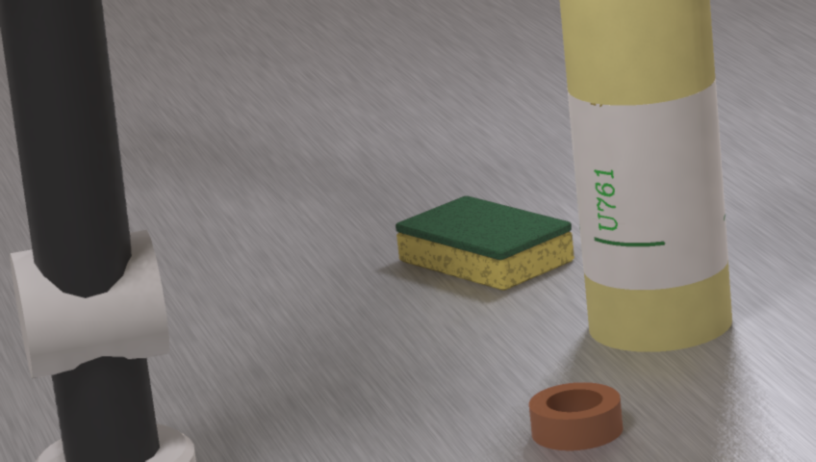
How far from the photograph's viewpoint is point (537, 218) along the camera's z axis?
1.841 metres

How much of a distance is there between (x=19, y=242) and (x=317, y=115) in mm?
311

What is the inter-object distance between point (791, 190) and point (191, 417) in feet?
1.618

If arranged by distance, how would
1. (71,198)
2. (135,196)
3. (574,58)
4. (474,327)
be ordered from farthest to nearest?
1. (135,196)
2. (474,327)
3. (574,58)
4. (71,198)

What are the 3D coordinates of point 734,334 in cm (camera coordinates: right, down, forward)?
(19.7, 6.2, 168.9)

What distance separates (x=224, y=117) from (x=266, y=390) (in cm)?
57.4

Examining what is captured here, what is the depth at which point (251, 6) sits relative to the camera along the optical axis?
254.3 cm

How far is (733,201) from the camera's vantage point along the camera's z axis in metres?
1.913

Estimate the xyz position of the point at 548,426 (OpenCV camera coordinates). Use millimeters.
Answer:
(78, 109, 1555)

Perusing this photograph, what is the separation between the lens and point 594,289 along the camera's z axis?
168.8cm

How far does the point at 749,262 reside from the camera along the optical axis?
180.1 cm

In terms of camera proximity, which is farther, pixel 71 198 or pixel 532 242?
pixel 532 242

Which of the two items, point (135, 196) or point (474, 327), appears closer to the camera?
point (474, 327)

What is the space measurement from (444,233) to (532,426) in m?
0.287

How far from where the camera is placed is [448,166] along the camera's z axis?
2.050 m

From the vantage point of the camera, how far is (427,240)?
183.9 cm

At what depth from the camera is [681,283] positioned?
166.3 cm

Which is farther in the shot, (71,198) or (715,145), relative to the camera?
(715,145)

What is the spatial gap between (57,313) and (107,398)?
5.9 centimetres

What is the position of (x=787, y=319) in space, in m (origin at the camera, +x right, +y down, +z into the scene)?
(0.231, 0.054, 1.703)

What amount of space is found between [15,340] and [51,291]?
0.348m

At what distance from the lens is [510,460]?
155.1 cm

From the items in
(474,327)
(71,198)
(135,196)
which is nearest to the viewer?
(71,198)
